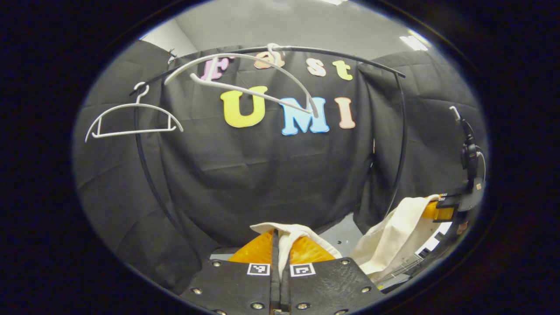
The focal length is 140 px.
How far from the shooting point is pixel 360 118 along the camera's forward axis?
1037 millimetres

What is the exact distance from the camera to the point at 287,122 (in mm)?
882

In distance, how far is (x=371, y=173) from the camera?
117.3cm

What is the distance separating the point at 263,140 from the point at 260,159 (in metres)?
0.139

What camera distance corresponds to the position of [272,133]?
2.852ft

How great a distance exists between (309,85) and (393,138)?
2.690ft

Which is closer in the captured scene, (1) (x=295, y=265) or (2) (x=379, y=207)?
(1) (x=295, y=265)

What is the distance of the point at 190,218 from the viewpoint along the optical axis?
0.784 meters

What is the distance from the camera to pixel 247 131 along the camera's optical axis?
835mm

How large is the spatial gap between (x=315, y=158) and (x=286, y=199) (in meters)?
0.389

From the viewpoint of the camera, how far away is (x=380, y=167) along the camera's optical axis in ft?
3.360

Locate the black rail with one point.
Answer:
(350, 55)

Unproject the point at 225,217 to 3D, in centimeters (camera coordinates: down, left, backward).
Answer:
(46.2, 37.7, -86.2)

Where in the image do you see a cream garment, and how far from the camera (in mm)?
[291, 231], 126 mm

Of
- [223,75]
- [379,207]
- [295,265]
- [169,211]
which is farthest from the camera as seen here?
[379,207]

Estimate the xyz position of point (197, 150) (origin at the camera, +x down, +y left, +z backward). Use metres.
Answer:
(-0.070, 0.516, -0.775)

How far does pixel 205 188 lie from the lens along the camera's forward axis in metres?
0.802

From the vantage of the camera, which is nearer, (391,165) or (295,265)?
(295,265)

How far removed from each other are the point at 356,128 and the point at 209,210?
136.8 centimetres
